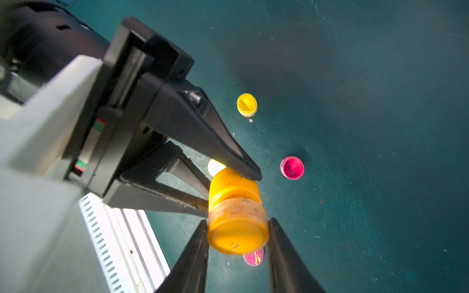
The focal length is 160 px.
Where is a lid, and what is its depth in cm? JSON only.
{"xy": [238, 238], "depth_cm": 8.9}
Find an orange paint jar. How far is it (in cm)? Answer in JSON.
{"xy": [233, 185], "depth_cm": 10.8}
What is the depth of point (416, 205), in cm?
23.9
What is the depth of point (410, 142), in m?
0.25
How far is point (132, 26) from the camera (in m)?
0.08
